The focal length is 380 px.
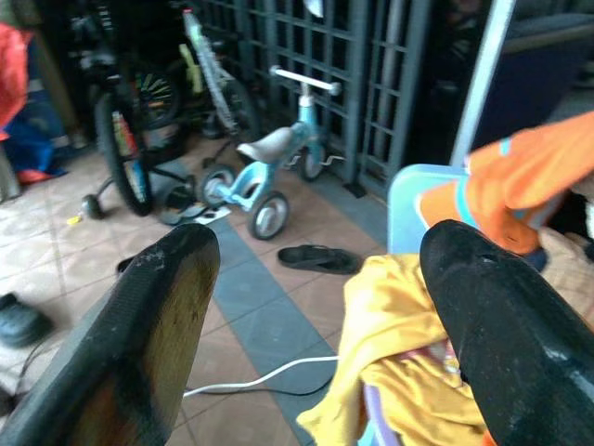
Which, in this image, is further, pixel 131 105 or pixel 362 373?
pixel 131 105

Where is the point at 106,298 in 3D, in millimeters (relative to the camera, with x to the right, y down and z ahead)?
(-33, 13, 65)

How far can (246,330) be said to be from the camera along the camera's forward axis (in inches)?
38.34

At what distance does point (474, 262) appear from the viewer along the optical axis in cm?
7.6

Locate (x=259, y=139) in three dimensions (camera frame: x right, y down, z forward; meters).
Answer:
(-0.145, -0.299, 1.364)

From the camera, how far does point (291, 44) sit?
4.629 ft

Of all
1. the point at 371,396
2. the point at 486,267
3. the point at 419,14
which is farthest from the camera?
the point at 419,14

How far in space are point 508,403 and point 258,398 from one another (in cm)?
88.1

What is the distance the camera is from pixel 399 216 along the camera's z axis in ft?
1.405

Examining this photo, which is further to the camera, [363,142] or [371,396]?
[363,142]

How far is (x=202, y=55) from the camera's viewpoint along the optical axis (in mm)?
1494

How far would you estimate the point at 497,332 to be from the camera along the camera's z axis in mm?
68

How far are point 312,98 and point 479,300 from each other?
1263mm

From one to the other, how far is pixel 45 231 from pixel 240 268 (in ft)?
2.336

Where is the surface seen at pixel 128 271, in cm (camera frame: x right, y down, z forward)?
(-3.2, 0.9, 7.1)

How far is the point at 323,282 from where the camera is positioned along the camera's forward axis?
1.075 meters

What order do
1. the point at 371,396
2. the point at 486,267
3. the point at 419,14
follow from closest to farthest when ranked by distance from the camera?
the point at 486,267, the point at 371,396, the point at 419,14

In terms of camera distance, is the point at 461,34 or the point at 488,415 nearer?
the point at 488,415

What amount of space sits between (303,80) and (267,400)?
0.949 m

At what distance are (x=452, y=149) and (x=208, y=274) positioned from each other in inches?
48.23

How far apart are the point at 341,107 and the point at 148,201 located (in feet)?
2.470

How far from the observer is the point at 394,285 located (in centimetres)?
29.9

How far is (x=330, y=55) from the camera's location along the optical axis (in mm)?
1261
